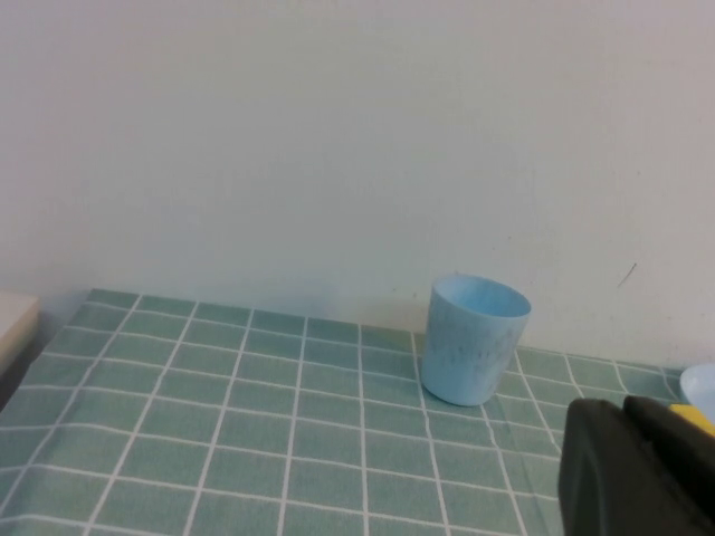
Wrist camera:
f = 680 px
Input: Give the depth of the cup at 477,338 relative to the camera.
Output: approx. 50.0 centimetres
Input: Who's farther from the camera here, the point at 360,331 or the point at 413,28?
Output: the point at 360,331
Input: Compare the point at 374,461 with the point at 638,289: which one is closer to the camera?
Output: the point at 374,461
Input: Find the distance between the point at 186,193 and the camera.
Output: approx. 56.7 centimetres
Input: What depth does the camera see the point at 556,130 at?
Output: approx. 56.2 centimetres
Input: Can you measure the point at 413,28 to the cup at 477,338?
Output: approx. 24.0 centimetres
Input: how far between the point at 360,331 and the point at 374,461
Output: approx. 18.6 centimetres
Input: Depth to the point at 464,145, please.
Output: approx. 56.4 centimetres
